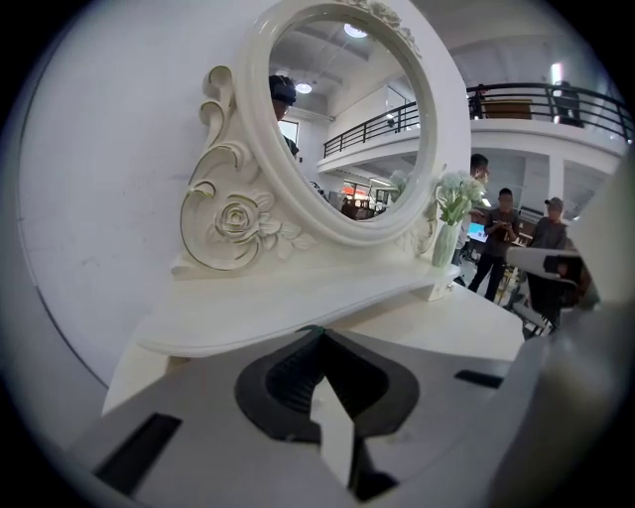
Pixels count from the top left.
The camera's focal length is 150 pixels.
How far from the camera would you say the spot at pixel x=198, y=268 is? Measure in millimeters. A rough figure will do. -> ~192 millimeters
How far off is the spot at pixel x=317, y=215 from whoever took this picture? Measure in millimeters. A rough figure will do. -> ~241 millimeters
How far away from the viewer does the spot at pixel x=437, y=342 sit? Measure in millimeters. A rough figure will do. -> ~228 millimeters
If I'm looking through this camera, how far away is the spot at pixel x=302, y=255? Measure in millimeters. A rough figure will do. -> ~270 millimeters
